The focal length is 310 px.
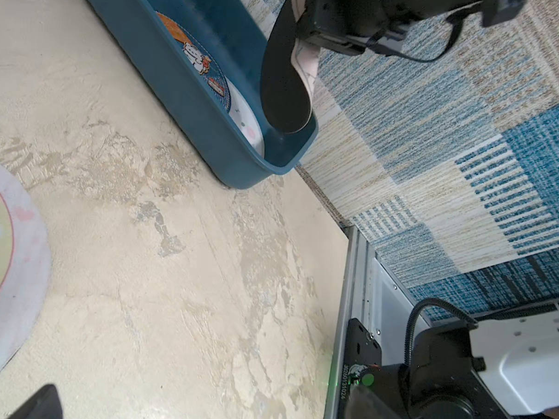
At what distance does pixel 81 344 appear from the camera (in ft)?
0.605

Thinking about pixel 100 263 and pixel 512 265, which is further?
pixel 512 265

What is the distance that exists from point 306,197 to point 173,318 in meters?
0.337

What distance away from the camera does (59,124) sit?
238 millimetres

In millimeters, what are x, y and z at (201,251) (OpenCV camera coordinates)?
(-82, 40, 306)

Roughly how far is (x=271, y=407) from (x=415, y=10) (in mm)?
332

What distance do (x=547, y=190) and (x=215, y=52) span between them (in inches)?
20.89

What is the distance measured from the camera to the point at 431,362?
337 millimetres

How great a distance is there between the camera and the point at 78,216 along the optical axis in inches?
8.60

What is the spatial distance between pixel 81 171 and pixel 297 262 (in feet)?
0.956

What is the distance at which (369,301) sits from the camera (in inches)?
21.50

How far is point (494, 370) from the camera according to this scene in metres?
0.302

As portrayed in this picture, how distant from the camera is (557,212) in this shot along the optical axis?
558mm

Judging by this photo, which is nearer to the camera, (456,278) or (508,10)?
(508,10)

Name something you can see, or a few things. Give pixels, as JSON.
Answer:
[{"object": "pink coaster", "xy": [285, 79]}]

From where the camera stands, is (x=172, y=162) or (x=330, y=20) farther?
(x=172, y=162)

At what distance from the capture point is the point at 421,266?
2.151 ft

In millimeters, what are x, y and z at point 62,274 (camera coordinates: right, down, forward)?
(-155, 43, 192)
